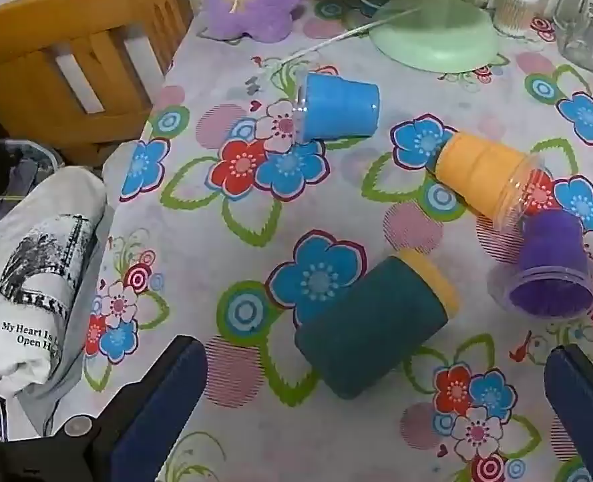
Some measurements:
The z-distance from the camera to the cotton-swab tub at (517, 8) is 43.0 centimeters.
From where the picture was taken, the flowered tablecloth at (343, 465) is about 27.6 centimeters away.
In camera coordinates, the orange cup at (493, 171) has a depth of 30.3 centimeters.
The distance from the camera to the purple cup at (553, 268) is 24.7 centimeters.
